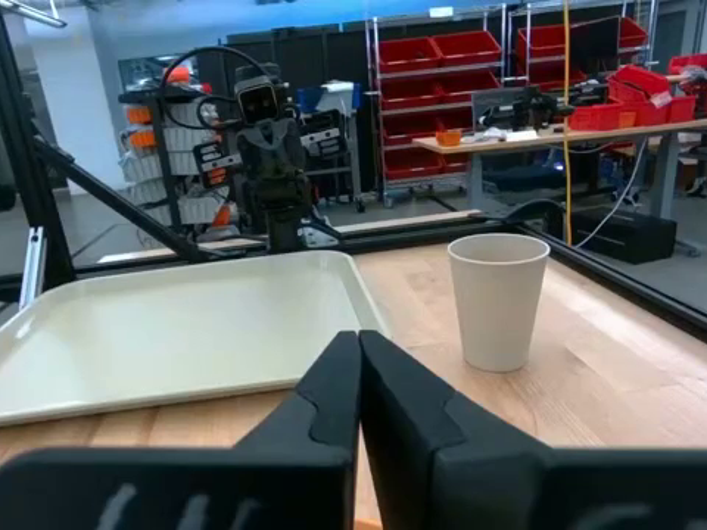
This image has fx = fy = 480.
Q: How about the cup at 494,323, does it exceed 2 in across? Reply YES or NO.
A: YES.
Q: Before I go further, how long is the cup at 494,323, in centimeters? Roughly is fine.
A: Roughly 12 cm at its longest.
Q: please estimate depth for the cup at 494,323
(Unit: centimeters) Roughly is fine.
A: Depth: 39 cm.
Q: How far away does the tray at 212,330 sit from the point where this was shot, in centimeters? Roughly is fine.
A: 54 cm, roughly.
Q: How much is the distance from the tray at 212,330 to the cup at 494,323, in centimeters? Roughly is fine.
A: ~30 cm
